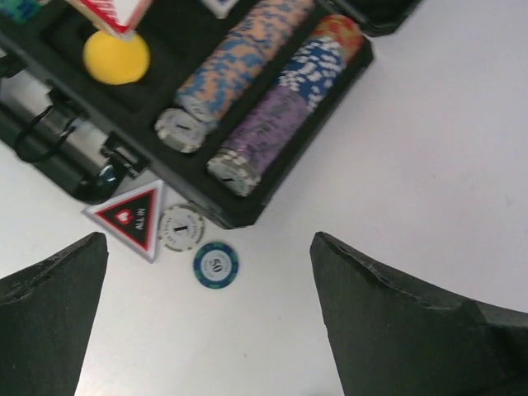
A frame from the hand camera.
### 5.2 in forward along the gripper axis — would that still leave it short of the white chip at (181, 227)? True or false?
False

### Sideways adjustment for the blue chip at (216, 264)? Answer in inches. Digits only. Count right as positive.
+0.2

### Check whether the white chip at (181, 227) lies right of the TCP. True or false?
False

